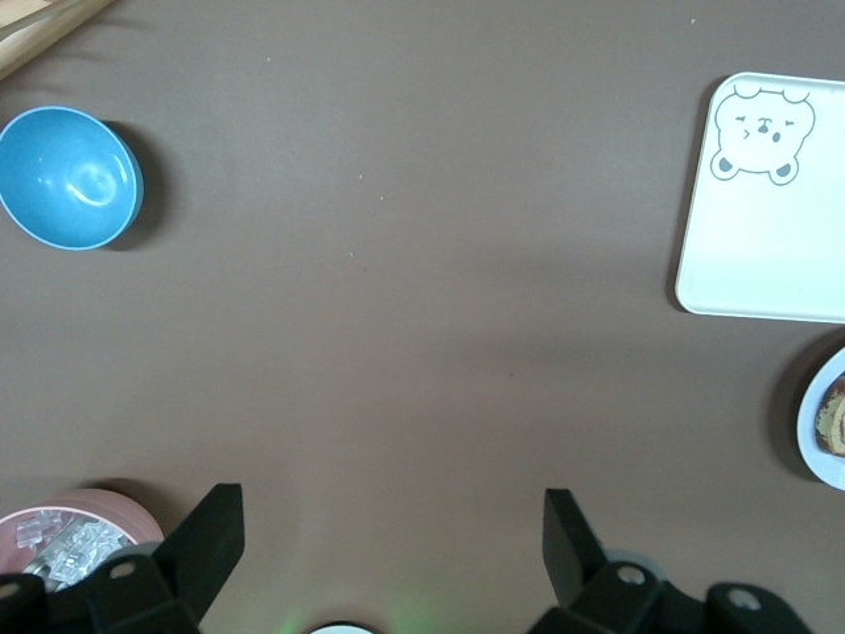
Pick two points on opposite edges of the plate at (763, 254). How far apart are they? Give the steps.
Physical size ≈ 27.3 cm
Edge pixels: (759, 317), (774, 75)
Apparent size = √((774 - 759)² + (317 - 75)²) = 242 px
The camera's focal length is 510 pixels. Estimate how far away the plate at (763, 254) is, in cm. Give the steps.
Distance = focal length × physical size / apparent size = 510 × 27.3 / 242 = 57.5 cm
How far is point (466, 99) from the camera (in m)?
0.548
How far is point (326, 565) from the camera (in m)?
0.670
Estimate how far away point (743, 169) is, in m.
0.578
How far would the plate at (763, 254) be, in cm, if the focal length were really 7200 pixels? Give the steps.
Distance = focal length × physical size / apparent size = 7200 × 27.3 / 242 = 812.2 cm
